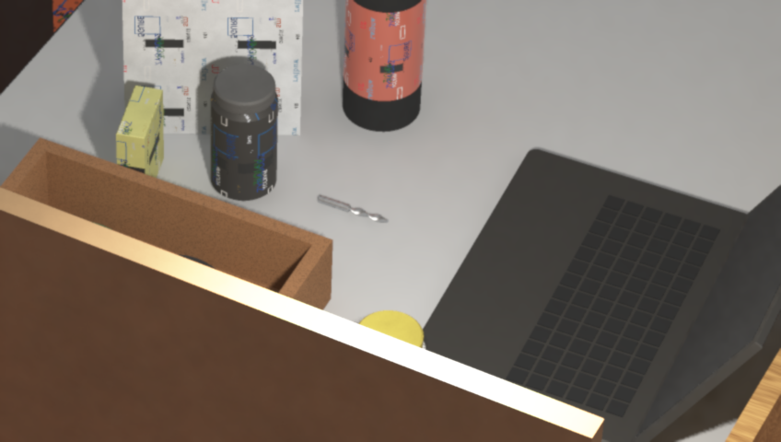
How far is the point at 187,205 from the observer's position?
3231mm

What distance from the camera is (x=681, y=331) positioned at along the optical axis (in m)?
3.216

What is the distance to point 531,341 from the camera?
3.200 metres

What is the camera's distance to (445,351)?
3188 millimetres

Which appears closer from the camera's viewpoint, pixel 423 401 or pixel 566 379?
pixel 423 401

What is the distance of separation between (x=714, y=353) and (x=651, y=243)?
254 mm

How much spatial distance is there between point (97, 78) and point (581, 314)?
0.559 m

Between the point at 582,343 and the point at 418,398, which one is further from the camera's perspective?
the point at 582,343

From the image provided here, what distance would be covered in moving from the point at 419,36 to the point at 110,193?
33.3 cm

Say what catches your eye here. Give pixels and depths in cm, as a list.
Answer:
- box (142, 132): 327.2 cm

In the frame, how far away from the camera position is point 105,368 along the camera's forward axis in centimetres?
260.8

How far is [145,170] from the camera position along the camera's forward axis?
329.5 cm

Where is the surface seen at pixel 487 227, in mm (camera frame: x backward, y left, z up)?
(-3306, -90, -6)

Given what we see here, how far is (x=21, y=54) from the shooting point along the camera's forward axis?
4.228m

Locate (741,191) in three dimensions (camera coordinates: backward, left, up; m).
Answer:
(-3.371, -0.333, 0.028)

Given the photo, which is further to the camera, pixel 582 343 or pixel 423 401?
pixel 582 343

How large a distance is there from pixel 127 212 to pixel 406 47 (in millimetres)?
310

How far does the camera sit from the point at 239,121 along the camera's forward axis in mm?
3261
